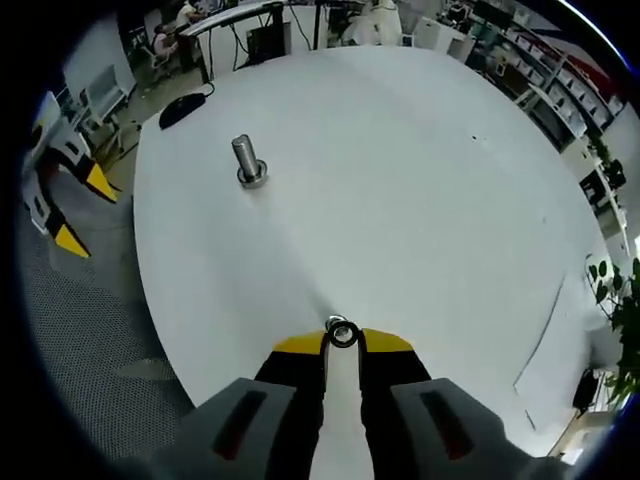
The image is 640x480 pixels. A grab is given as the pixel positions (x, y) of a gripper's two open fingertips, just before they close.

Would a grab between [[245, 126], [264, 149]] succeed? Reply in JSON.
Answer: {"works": false, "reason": "slips"}

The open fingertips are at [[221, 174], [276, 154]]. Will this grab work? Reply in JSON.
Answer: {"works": true}

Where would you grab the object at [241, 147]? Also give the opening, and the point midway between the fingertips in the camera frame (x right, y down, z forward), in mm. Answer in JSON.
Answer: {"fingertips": [[229, 170], [266, 150]], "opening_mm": 46, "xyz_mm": [-95, -85, 204]}

